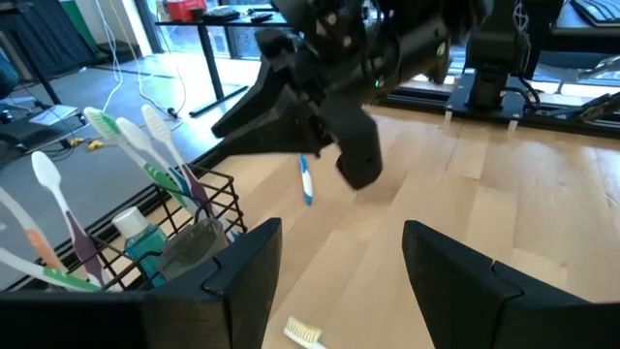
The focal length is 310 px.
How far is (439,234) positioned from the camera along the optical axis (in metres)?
0.093

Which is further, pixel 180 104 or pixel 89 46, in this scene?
pixel 89 46

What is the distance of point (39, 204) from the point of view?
1.922 meters

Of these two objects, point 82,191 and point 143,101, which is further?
point 143,101

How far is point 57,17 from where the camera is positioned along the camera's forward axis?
3778 mm

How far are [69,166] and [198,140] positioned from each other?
0.930 metres

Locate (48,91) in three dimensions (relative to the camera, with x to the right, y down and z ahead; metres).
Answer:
(-2.523, -0.821, 2.965)

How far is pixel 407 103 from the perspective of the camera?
2.082 feet

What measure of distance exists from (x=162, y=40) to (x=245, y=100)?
506.8cm

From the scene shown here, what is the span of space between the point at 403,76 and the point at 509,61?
363 millimetres

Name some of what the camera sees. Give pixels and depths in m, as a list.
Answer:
- table [339,292]: 0.311 m
- teal tube [146,243]: 0.279 m

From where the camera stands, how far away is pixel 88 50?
4.194m

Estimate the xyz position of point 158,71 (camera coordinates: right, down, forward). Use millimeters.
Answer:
(-2024, -1393, 4081)

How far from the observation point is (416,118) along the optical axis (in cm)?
60.4

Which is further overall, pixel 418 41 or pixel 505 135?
pixel 505 135

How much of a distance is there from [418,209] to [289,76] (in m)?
0.239

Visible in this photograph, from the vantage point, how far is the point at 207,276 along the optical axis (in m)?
0.064

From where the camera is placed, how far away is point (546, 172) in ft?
1.437
